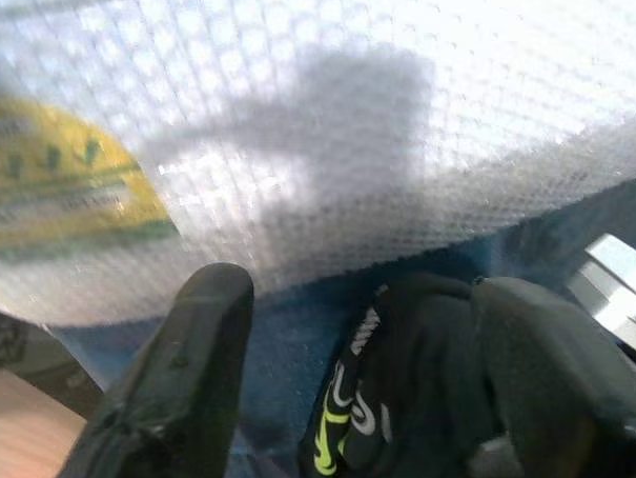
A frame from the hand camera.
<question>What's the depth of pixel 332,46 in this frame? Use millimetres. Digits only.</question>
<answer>150</answer>
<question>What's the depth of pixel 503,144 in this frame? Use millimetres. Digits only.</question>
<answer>211</answer>
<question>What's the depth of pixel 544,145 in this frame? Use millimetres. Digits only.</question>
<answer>221</answer>
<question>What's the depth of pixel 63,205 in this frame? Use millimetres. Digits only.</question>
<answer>171</answer>
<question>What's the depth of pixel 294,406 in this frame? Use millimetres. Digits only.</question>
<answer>362</answer>
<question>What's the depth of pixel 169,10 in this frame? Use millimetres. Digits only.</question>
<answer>130</answer>
